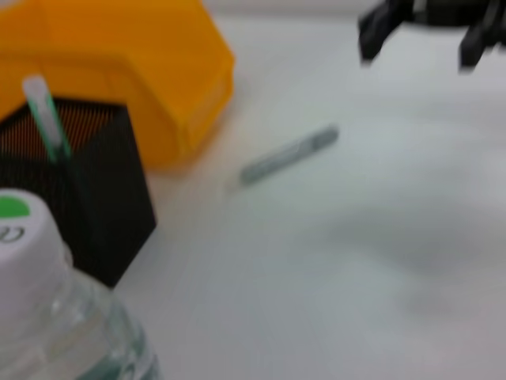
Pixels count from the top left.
1. When you look at this picture and think about how far things are from the camera, which would you say is nearer, the trash can or the pen holder? Return JSON.
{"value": "pen holder"}
2. what is distance of the art knife to the camera
I need it in cm. Round it. Return JSON.
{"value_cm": 43}
3. Could you tell me how far apart the pen holder @ (87,181) and the trash can @ (118,63) really are, in cm? Round it. Return JSON.
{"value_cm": 12}
